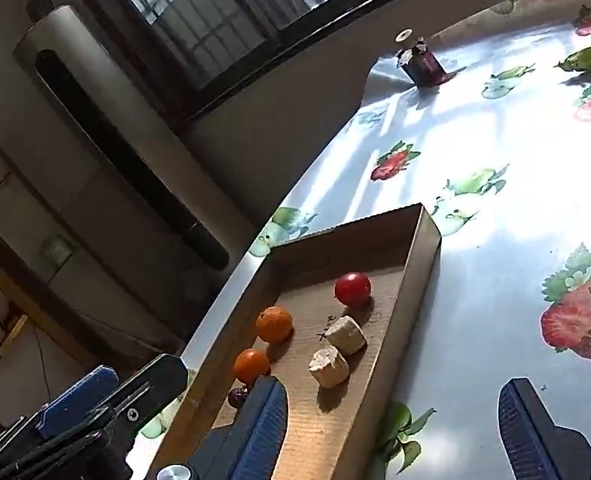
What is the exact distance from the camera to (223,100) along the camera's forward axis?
6.442 feet

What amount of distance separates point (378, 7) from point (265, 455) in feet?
4.950

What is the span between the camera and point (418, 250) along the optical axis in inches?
13.84

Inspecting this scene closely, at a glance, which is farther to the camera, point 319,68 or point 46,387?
point 46,387

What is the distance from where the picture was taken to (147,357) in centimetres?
214.9

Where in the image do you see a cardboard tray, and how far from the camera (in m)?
(424, 272), 0.356 m

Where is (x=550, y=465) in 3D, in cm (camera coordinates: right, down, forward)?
(4.8, 4.4, 7.2)

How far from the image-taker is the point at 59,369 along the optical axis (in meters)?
1.935

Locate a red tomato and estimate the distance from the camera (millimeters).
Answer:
[353,287], 382 millimeters

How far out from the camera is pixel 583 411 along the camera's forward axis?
19.4 cm

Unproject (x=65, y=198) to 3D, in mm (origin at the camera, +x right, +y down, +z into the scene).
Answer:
(-1068, -195, 1941)

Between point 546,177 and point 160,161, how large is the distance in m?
1.869

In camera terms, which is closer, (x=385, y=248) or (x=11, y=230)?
(x=385, y=248)

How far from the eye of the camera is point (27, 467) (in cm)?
12.5

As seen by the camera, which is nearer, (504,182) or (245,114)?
(504,182)

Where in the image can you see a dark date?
(238, 397)

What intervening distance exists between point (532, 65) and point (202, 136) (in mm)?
1834

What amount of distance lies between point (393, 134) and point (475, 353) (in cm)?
43.9

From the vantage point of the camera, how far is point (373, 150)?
0.649m

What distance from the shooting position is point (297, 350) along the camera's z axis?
1.326 feet
